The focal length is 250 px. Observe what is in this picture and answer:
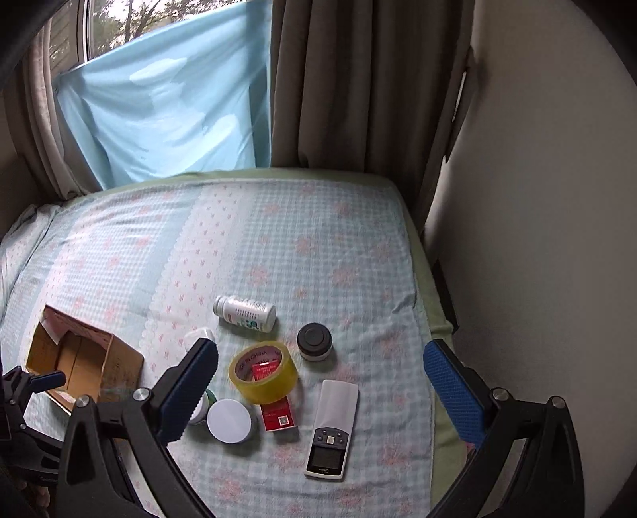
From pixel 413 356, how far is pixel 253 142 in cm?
95.2

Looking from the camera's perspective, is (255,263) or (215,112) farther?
(215,112)

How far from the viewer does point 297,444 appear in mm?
293

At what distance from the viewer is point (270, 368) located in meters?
0.328

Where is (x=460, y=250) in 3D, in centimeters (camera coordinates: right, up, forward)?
(40.4, 5.7, 60.8)

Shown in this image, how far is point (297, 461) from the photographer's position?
0.901ft

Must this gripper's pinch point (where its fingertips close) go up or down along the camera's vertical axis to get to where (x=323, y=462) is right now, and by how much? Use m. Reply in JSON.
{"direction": "down", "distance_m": 0.234}

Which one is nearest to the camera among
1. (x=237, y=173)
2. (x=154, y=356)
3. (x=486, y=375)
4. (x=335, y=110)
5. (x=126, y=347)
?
(x=126, y=347)

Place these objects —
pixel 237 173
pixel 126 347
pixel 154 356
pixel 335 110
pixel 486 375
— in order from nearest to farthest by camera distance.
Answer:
pixel 126 347 → pixel 154 356 → pixel 486 375 → pixel 335 110 → pixel 237 173

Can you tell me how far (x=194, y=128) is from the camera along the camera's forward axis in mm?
781

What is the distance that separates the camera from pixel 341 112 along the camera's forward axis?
0.621 m

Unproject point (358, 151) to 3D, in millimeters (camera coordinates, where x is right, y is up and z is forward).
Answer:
(129, 388, 720)

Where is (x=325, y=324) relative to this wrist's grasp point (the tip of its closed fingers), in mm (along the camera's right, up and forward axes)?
(11, -56, 288)

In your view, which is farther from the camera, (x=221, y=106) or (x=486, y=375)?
(x=221, y=106)

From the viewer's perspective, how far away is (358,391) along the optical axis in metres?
0.346

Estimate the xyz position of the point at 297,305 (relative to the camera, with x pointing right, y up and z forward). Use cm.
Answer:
(-3.9, -6.3, 43.9)

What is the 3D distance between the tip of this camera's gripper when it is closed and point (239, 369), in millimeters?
247

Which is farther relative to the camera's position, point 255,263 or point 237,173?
point 237,173

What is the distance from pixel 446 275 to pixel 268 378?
61.9 cm

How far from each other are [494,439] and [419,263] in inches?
19.37

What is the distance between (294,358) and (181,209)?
1.714 ft

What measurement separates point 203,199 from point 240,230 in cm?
19.7

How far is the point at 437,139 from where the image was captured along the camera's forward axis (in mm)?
579

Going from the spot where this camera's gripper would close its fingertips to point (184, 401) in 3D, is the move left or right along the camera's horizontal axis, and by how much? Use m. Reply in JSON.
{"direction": "left", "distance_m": 0.052}

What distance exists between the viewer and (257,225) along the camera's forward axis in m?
0.563

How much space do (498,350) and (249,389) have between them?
49.6cm

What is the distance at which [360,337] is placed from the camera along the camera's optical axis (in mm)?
402
